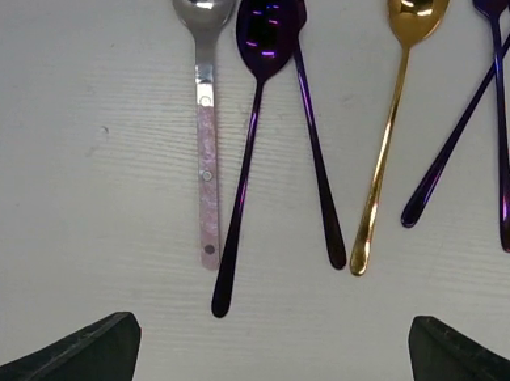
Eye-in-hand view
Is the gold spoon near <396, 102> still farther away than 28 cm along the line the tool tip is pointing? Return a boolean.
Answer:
false
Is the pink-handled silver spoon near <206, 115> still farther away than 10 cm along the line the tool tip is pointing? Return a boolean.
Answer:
true
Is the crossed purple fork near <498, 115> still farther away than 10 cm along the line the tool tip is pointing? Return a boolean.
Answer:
true
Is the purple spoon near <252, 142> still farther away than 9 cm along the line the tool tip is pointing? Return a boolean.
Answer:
true
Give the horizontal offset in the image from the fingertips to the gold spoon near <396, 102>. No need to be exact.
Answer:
right 3 in
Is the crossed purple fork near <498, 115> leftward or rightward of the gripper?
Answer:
right
